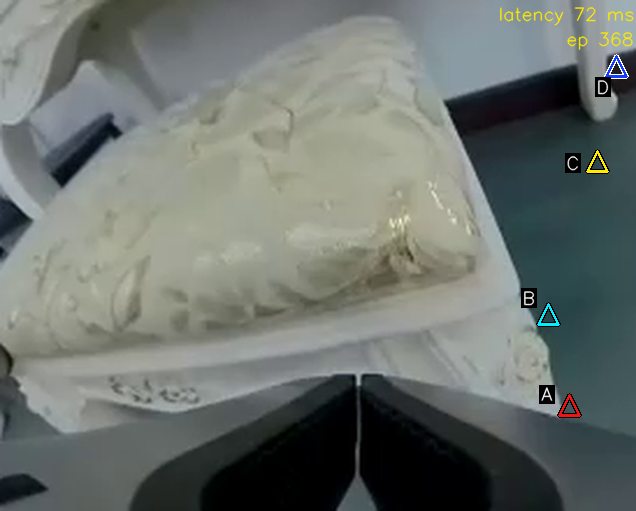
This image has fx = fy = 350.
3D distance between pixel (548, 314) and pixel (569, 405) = 131 mm
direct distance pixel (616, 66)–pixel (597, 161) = 253 mm
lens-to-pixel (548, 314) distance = 440 mm
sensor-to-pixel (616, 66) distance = 517 mm
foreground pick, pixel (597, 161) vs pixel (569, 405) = Pixel (569, 405)
